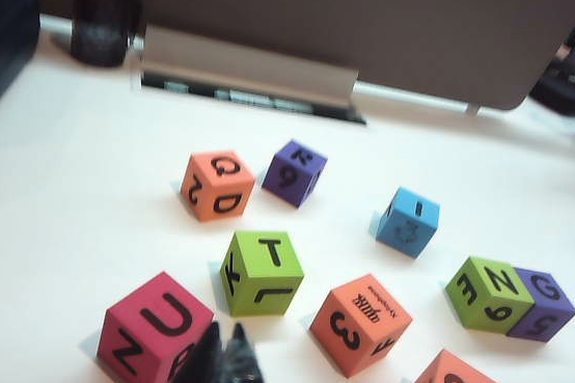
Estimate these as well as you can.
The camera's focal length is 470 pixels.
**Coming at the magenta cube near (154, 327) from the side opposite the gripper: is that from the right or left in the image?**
left

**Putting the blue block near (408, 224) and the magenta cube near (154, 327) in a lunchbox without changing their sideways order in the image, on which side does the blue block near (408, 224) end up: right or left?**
right

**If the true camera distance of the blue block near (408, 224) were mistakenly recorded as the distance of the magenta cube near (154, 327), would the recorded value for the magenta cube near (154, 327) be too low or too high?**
too high

